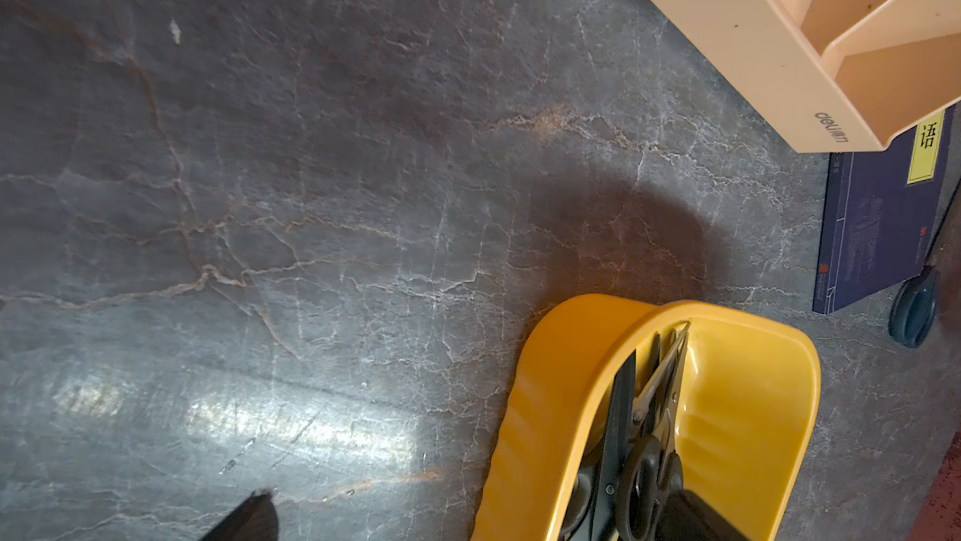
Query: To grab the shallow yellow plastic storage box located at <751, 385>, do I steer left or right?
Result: right
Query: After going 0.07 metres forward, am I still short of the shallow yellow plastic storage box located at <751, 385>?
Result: yes
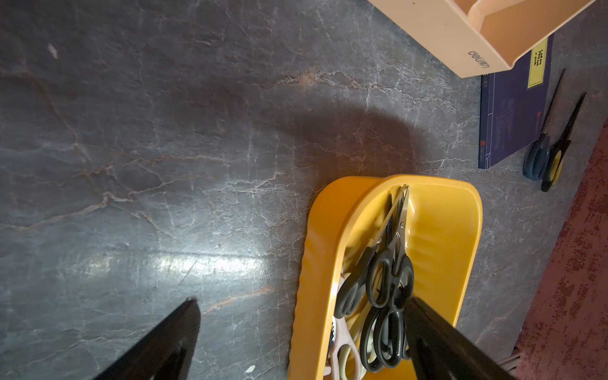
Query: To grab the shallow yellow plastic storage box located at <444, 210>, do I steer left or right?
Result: right
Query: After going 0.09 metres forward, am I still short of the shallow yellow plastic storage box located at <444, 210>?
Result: yes
